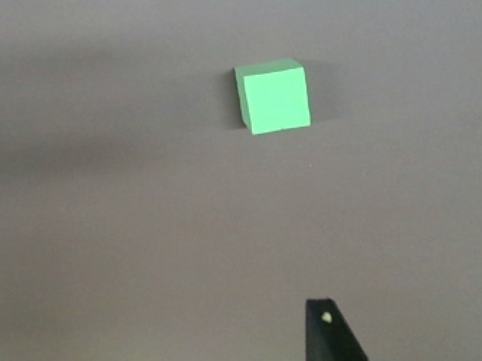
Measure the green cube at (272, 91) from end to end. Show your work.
True span ≈ 7.1 cm
Opposite edges: (268, 62), (279, 130)
Span in pixels = √((279 - 268)² + (130 - 62)²) = 69 px
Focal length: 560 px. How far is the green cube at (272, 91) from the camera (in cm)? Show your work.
Distance from the camera = focal length · true span / span in pixels = 560 · 7.1 / 69 = 57.6 cm
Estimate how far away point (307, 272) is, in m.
0.650
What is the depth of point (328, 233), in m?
0.638
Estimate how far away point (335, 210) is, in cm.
63.1
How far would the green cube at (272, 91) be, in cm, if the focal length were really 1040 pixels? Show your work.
Distance from the camera = focal length · true span / span in pixels = 1040 · 7.1 / 69 = 107.0 cm
